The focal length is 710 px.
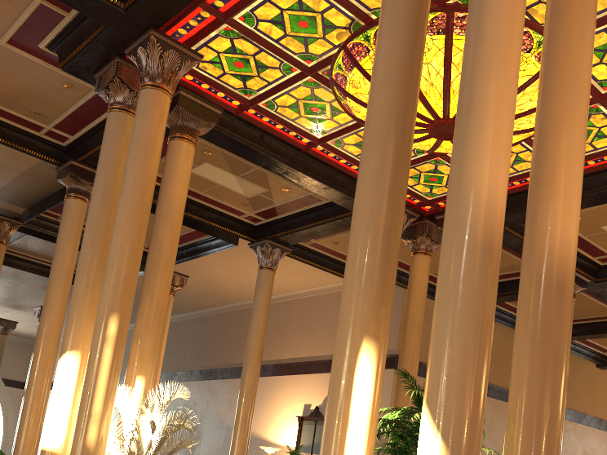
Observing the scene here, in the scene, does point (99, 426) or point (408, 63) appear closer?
point (408, 63)

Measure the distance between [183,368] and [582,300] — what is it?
12646 mm

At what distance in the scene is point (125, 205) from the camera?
8049 millimetres

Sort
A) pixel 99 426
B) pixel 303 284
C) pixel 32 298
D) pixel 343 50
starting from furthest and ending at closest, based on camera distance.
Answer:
pixel 32 298 > pixel 303 284 > pixel 343 50 > pixel 99 426

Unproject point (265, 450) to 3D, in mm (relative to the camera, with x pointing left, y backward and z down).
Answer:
(896, -16774, 5388)

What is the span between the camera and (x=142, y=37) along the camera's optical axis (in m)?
8.59

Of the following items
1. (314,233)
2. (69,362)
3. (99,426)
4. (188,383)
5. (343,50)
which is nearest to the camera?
(99,426)

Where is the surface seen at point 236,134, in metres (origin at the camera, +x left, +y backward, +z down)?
(0.97, -10.65, -1.27)

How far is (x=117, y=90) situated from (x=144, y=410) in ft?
12.9

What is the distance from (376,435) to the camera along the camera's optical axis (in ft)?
14.3

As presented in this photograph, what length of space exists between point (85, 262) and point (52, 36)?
2.90m

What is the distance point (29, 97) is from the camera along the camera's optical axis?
1110 cm

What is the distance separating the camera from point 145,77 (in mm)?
8574

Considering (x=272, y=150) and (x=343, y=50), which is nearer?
(x=343, y=50)

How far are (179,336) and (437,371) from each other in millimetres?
20636

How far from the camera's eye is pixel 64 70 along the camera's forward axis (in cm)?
962

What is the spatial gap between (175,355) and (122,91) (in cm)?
1563

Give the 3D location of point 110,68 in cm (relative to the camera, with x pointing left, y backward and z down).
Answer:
(232, -922, -183)

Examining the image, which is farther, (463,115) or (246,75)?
(246,75)

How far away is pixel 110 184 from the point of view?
29.0ft

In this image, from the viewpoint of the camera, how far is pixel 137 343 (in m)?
8.69

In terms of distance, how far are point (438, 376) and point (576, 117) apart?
2153mm

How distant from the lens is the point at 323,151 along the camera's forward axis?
11213 mm
